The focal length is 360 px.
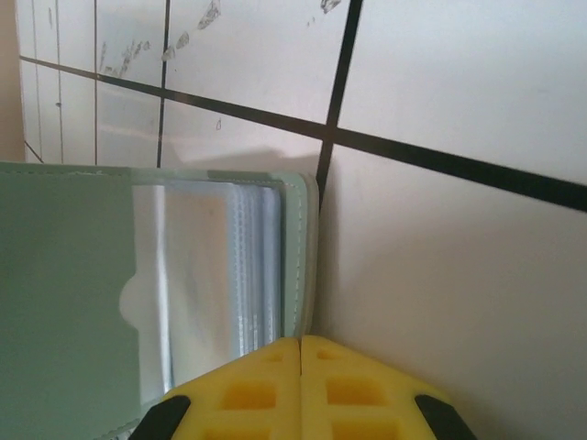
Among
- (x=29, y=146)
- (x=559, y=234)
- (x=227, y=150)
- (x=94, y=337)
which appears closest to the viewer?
(x=559, y=234)

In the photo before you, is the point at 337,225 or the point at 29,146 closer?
the point at 337,225

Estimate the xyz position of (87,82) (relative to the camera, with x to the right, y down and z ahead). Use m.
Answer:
(-0.136, -0.094, 0.238)

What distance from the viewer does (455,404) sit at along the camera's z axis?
0.073 metres

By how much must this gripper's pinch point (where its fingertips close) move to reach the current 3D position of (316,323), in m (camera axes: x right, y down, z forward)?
(0.004, -0.007, 0.007)

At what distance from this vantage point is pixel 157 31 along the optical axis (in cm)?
15.5

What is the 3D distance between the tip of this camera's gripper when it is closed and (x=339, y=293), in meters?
0.019

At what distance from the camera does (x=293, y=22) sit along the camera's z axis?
9.6 centimetres

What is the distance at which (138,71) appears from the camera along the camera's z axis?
17.4cm

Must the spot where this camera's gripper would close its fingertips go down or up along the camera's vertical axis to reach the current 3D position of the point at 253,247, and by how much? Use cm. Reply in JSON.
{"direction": "up", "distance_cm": 2.8}

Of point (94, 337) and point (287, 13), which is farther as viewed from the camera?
point (94, 337)

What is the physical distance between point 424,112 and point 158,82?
0.129m

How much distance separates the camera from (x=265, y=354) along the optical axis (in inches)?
3.15

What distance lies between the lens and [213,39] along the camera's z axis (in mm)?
124

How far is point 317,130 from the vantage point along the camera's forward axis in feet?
0.305

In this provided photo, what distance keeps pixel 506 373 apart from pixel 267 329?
2.35 inches

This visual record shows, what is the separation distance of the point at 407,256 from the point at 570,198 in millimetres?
31

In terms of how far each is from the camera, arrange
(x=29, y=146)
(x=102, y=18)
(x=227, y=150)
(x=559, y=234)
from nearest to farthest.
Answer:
1. (x=559, y=234)
2. (x=227, y=150)
3. (x=102, y=18)
4. (x=29, y=146)

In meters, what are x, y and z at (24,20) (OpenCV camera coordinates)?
(-0.284, -0.215, 0.380)

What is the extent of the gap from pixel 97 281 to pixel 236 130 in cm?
8.9

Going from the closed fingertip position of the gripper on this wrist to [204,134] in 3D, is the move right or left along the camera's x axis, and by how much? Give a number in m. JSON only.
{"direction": "left", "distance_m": 0.035}

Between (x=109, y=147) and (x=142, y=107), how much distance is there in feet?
0.187

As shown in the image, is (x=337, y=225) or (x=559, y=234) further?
(x=337, y=225)

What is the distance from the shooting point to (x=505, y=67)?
61mm

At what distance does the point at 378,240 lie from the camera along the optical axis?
3.26 inches

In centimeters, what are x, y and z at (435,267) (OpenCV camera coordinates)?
(2.9, 0.9, 7.3)
